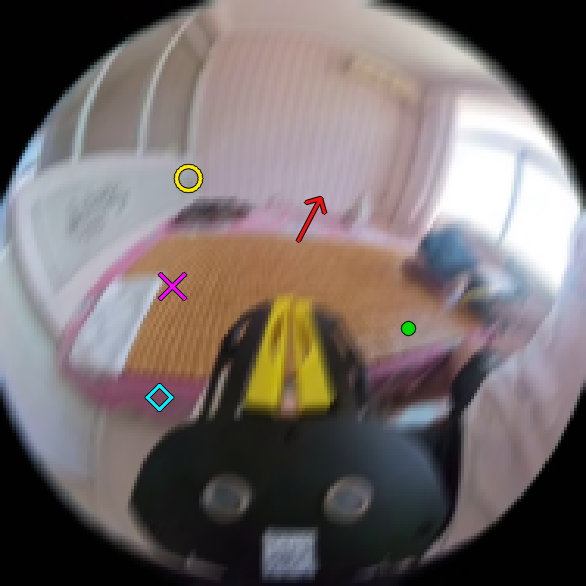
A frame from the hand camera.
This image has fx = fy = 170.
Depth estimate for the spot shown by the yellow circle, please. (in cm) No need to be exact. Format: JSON {"result_cm": 123}
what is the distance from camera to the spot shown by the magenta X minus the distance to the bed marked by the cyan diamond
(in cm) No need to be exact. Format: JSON {"result_cm": 20}
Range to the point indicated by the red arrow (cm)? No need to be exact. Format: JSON {"result_cm": 179}
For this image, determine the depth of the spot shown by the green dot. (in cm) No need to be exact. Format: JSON {"result_cm": 45}
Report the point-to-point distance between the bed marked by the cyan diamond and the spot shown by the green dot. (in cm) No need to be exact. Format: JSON {"result_cm": 68}
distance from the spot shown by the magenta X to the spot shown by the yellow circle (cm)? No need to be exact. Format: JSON {"result_cm": 151}
